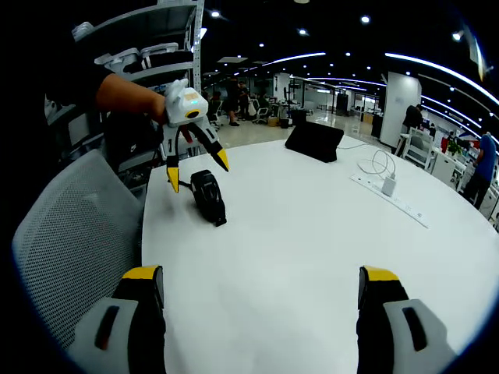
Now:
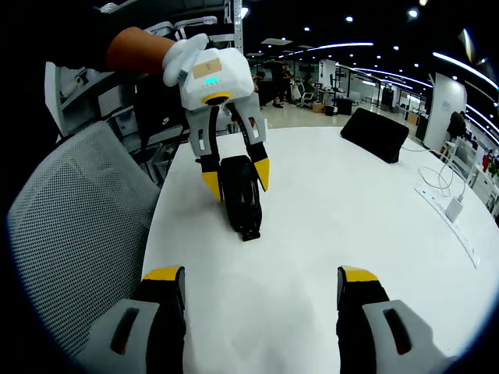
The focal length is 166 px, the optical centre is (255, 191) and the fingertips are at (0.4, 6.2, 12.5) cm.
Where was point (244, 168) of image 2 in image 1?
[207, 176]
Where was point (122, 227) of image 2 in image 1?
[116, 242]
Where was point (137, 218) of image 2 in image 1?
[128, 232]
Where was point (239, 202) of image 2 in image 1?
[209, 198]
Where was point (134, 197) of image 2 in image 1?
[124, 214]
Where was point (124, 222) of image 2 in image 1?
[117, 237]
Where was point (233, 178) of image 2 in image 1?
[199, 186]
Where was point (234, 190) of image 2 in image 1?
[203, 190]
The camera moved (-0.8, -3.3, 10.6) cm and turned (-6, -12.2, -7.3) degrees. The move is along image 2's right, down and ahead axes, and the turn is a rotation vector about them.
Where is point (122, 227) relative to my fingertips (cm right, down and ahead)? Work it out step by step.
In image 1: (116, 242)
Lens distortion: too large to triangulate
Depth by eye ≈ 19.0 cm
Right of the camera ≈ -20.7 cm
Down from the camera ≈ 5.6 cm
Offset = (right, down, depth) − fingertips = (-20.7, 5.6, 19.0) − (0.4, 6.2, 12.5) = (-21.1, -0.6, 6.5) cm
Would the fingertips close on that exact spot? no
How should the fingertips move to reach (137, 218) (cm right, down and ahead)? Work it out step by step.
In image 1: (128, 232)
Lens distortion: too large to triangulate
Depth by eye ≈ 23.2 cm
Right of the camera ≈ -20.6 cm
Down from the camera ≈ 4.7 cm
Offset = (right, down, depth) − fingertips = (-20.6, 4.7, 23.2) − (0.4, 6.2, 12.5) = (-21.0, -1.5, 10.7) cm
Would the fingertips close on that exact spot? no
